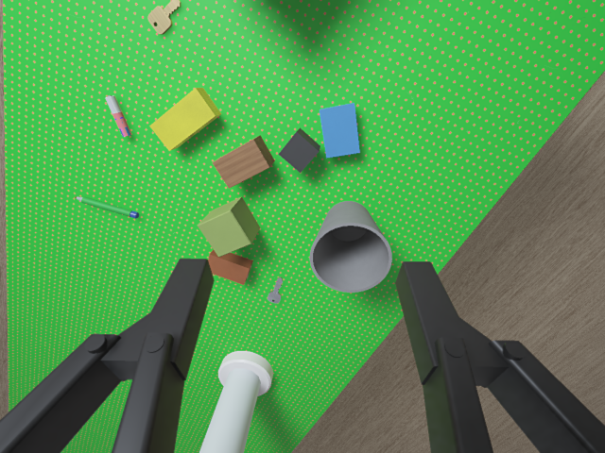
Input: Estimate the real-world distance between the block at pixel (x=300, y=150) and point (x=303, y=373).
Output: 0.376 metres.
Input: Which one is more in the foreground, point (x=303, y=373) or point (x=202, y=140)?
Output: Point (x=202, y=140).
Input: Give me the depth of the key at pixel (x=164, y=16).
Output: 0.305 metres.
